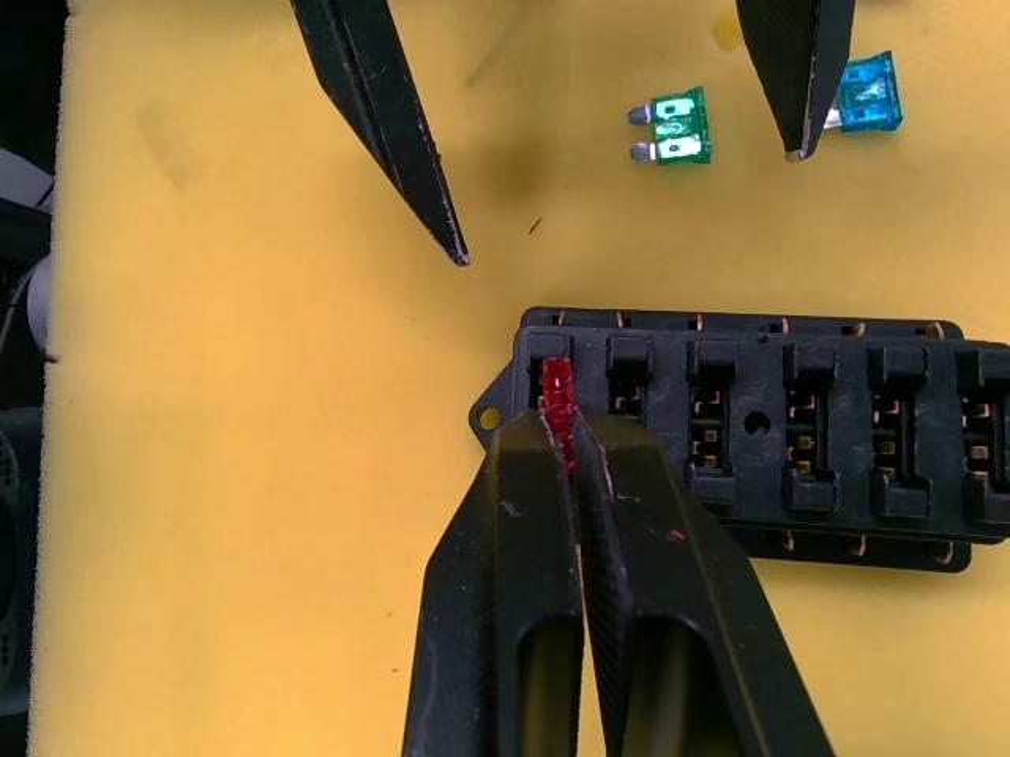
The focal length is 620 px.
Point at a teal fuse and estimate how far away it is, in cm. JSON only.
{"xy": [868, 93], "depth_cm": 14.3}
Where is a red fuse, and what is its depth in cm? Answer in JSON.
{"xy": [556, 413], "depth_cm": 10.2}
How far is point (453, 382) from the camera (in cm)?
14.7
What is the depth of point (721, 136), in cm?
15.1
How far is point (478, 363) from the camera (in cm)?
14.7
